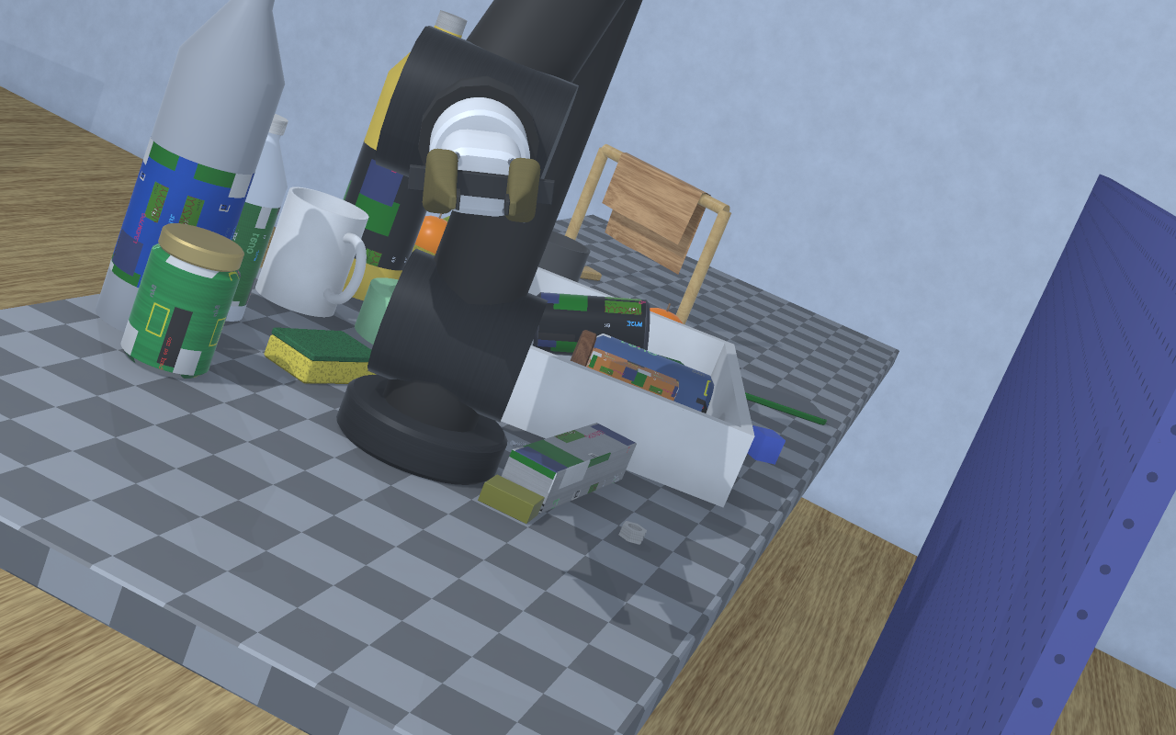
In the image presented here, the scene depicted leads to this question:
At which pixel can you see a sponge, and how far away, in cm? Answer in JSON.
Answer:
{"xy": [318, 355], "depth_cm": 134.4}

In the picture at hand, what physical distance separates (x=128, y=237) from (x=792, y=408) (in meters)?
0.919

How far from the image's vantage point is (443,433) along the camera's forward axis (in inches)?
49.26

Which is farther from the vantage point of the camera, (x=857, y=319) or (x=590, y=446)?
(x=857, y=319)

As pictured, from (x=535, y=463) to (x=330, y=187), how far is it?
360.8 centimetres

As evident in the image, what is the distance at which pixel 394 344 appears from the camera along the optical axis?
48.47 inches

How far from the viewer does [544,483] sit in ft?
4.144

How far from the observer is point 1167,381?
2.467ft

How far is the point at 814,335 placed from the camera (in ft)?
8.322

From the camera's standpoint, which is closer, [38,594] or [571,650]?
[571,650]

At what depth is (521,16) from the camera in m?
1.127

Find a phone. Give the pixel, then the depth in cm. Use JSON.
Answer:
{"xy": [783, 402], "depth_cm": 194.9}

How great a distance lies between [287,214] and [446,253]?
0.345 m

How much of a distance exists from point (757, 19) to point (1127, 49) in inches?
37.16

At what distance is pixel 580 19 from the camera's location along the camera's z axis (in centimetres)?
114.5

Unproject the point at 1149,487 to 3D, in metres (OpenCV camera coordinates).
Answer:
(0.259, 0.055, 0.724)

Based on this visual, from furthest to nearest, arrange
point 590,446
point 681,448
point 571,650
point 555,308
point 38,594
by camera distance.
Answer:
1. point 38,594
2. point 555,308
3. point 681,448
4. point 590,446
5. point 571,650

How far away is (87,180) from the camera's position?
14.759 feet

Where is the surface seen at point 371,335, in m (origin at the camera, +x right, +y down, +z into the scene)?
(-0.211, -0.031, 1.538)
